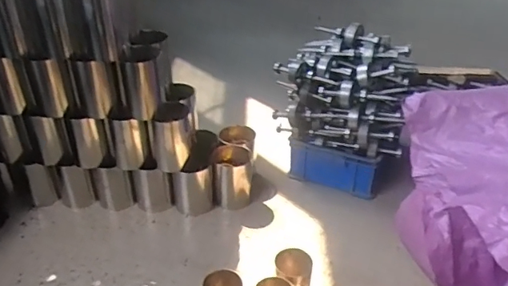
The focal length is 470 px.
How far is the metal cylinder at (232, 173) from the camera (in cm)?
140.3
